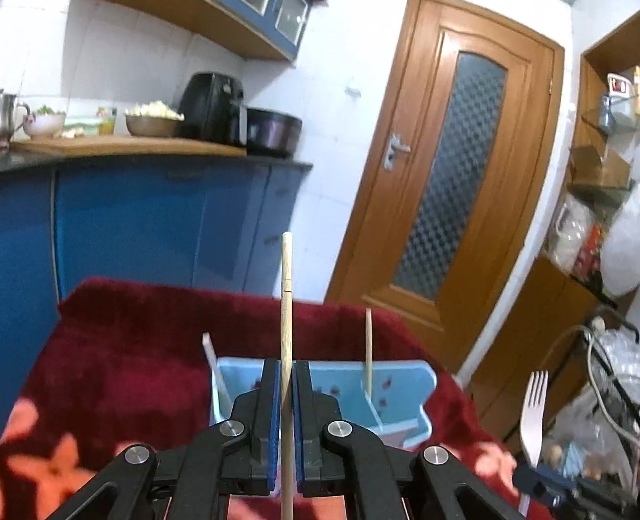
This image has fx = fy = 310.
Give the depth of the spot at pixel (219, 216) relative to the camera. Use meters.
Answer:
0.936 meters
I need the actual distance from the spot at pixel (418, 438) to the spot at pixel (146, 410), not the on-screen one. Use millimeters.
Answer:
255 millimeters
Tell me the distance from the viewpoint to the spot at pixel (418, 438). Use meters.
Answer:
0.224 meters
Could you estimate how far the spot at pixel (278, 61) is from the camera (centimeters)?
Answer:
137.9 centimeters
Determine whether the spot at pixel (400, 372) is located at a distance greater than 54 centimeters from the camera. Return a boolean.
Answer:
False
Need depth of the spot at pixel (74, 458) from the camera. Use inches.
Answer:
6.2 inches
